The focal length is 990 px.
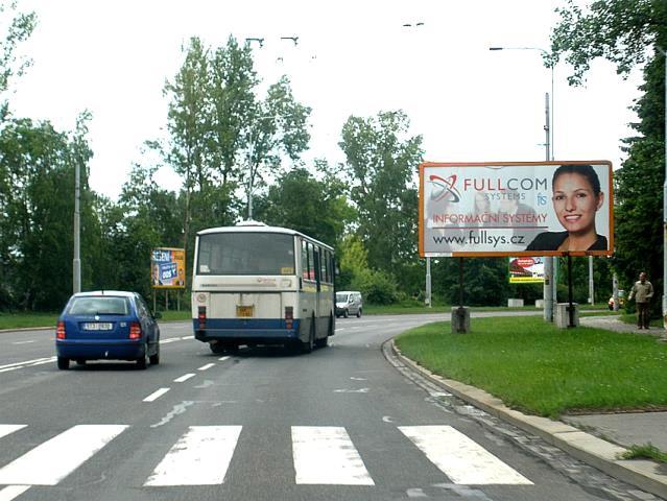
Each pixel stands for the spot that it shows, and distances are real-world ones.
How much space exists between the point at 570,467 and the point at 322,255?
19.9 meters

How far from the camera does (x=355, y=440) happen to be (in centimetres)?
934

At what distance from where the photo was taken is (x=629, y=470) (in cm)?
732

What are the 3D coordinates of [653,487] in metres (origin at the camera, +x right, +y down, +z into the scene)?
(2.22, 1.64, 6.88)

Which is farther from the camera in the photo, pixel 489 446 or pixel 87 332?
pixel 87 332

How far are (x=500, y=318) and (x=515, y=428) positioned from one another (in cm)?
3540

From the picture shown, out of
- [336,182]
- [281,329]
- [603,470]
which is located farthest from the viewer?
[336,182]

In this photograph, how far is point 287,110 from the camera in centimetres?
6969

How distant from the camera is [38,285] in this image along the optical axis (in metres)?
60.2

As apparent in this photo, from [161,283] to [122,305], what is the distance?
39489 mm

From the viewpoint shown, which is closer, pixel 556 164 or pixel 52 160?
pixel 556 164

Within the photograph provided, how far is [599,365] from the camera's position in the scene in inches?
633

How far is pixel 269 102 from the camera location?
6956 cm

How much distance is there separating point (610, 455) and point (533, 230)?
2275cm

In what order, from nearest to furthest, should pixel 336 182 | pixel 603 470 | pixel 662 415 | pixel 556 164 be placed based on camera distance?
pixel 603 470
pixel 662 415
pixel 556 164
pixel 336 182

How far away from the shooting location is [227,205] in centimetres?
6562

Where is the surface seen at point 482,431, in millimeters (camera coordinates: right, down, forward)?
(1526, 1852, 10164)

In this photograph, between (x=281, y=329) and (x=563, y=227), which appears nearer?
(x=281, y=329)

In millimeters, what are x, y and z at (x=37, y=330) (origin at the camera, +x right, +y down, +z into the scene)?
(-12030, 3240, 40344)

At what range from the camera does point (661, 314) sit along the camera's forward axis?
37688 millimetres

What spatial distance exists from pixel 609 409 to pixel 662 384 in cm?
229

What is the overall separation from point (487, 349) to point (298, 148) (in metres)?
49.9

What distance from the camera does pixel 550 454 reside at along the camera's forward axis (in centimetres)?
863
